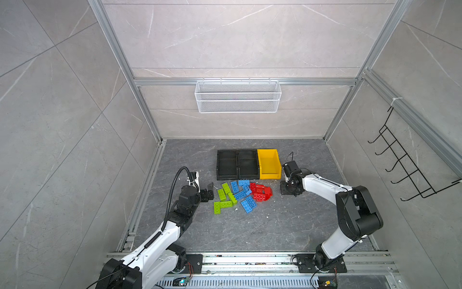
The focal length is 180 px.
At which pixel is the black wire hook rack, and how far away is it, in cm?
(426, 190), 58.9 cm
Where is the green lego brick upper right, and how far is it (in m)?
(226, 188), 0.963 m
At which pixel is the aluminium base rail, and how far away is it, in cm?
(386, 269), 73.7 cm
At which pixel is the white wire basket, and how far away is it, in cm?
(266, 99), 95.7 cm
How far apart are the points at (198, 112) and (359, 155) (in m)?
0.911
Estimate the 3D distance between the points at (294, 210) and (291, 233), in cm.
12.3
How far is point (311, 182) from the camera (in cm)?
63.8
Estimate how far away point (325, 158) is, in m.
1.129
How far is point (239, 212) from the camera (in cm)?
89.9
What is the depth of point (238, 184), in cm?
98.4
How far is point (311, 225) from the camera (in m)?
0.863
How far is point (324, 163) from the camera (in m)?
1.104
